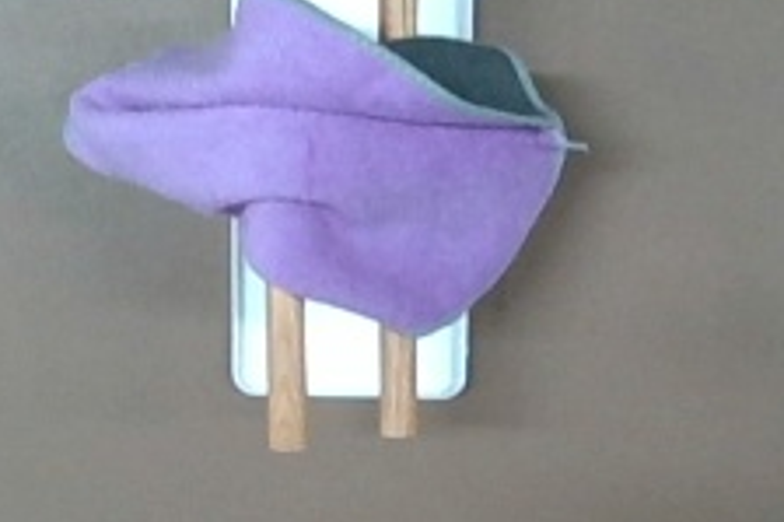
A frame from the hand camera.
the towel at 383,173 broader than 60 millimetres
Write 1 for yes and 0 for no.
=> 1
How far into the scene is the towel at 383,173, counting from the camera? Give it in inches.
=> Close to 19.2 inches.
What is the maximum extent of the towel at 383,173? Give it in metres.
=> 0.165 metres end to end.
